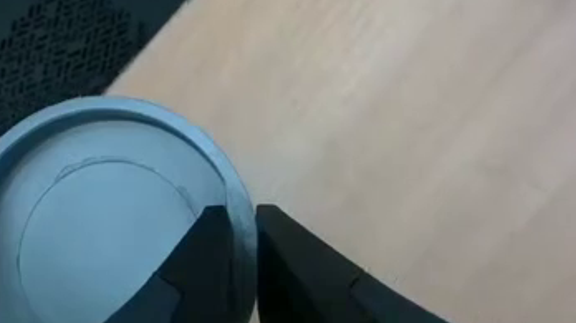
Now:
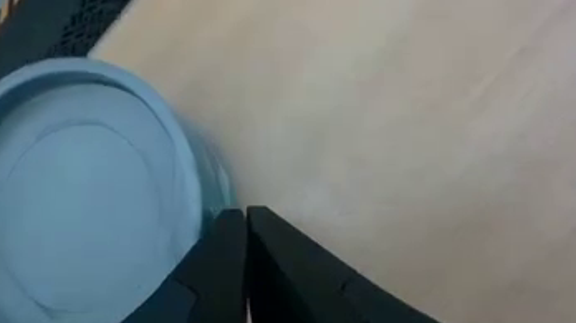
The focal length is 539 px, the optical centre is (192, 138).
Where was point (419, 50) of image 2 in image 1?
[420, 79]
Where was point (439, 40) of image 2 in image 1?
[435, 71]
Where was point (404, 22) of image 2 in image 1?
[407, 56]
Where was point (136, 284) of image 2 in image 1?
hidden
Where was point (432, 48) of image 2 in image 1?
[430, 78]
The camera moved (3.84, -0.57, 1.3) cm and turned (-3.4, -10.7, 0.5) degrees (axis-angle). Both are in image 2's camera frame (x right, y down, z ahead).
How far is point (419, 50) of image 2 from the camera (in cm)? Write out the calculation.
In image 1: (420, 79)
Lens distortion: small
Without the rotation = (420, 79) rotated by (3.4, 10.7, -0.5) degrees = (553, 35)
Disparity in x = 553 − 419 = 134 px
Pixels from centre = 553 − 192 = 361 px
Depth = (focal length × move right − pixels from centre × move ahead) / disparity = (539 × 3.84 − 361 × 1.3) / 134 = (2069.76 − 469.3) / 134 = 1600.46 / 134 = 11.9 cm
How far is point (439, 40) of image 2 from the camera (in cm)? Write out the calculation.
In image 1: (435, 71)
Lens distortion: small
Without the rotation = (435, 71) rotated by (3.4, 10.7, -0.5) degrees = (571, 26)
Disparity in x = 571 − 439 = 132 px
Pixels from centre = 571 − 192 = 379 px
Depth = (focal length × move right − pixels from centre × move ahead) / disparity = (539 × 3.84 − 379 × 1.3) / 132 = (2069.76 − 492.7) / 132 = 1577.06 / 132 = 11.9 cm
